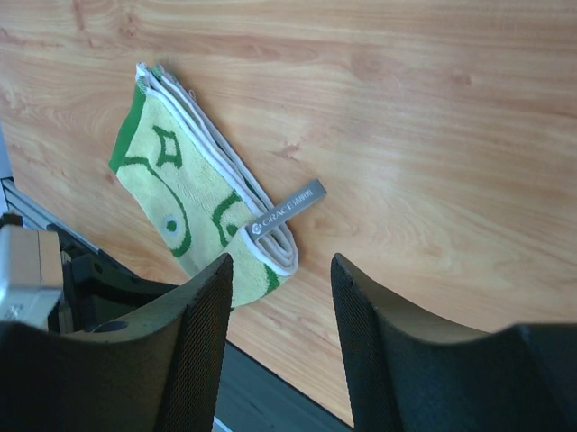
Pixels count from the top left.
The estimated depth of the towel at (180, 189) from the camera is 29.4 centimeters.
Looking through the camera, the spot at pixel (141, 314) is about 8.4 centimeters away.
From where the picture was taken, the grey label at (284, 213) is about 23.2 centimeters away.
Measured from the camera, the spot at pixel (189, 320) is 8.2 centimeters away.
The spot at pixel (210, 85) is at a depth of 26.2 centimeters.
Taking depth into account, the towel at (180, 189) and the grey label at (284, 213) are 10.9 centimeters apart.
From the viewpoint of this photo, the spot at pixel (72, 289) is 20.7 centimeters away.
Of the two, the spot at pixel (376, 170) and the spot at pixel (217, 33), the one nearest the camera is the spot at pixel (376, 170).
